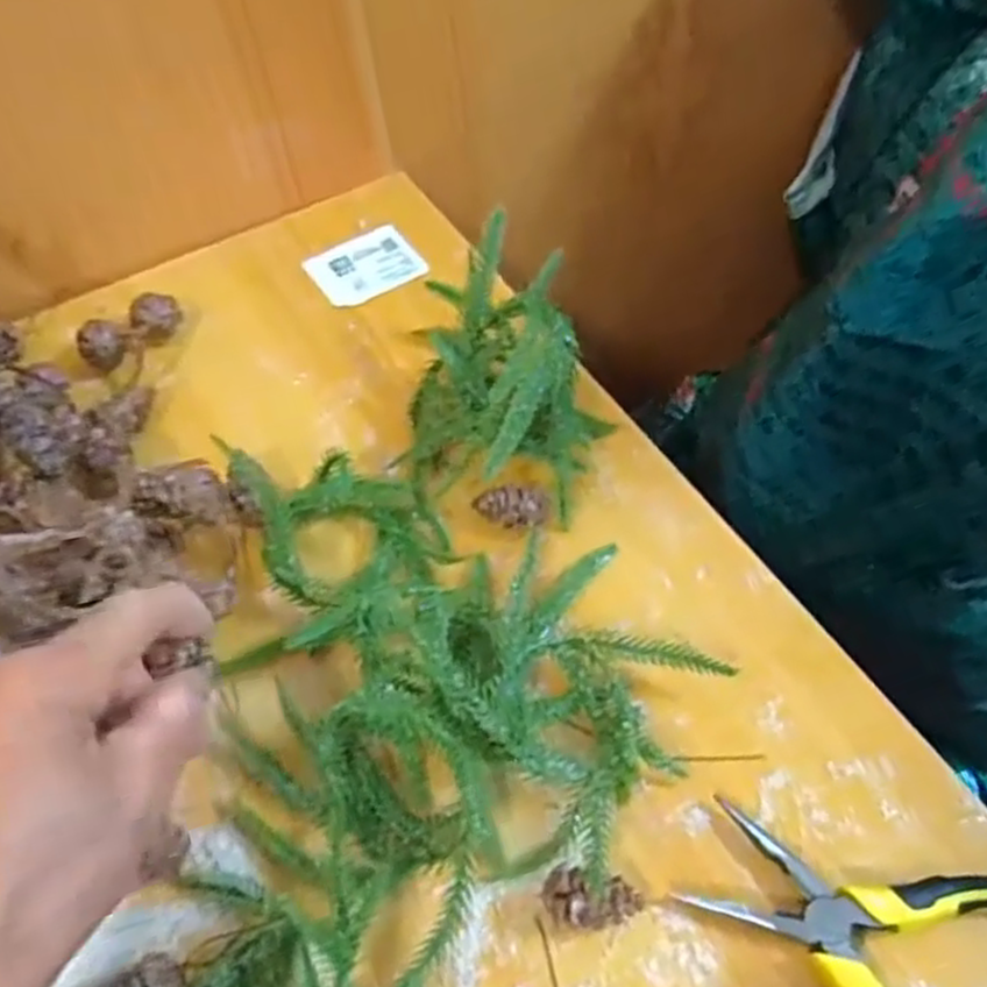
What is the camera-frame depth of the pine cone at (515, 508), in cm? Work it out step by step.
Opposite edges: (471, 506), (550, 506)
Physical size parallel to the image plane ~ 3.6 cm
Size in pixels = 550 - 471 = 79 px
Focal length ~ 880 px
Distance from the camera = focal length * physical size / size in pixels = 880 * 3.6 / 79 = 40.1 cm
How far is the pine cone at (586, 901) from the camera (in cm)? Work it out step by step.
Opposite edges: (543, 883), (644, 906)
Physical size parallel to the image plane ~ 3.7 cm
Size in pixels = sqrt((644 - 543)**2 + (906 - 883)**2) = 104 px
Distance from the camera = focal length * physical size / size in pixels = 880 * 3.7 / 104 = 31.3 cm
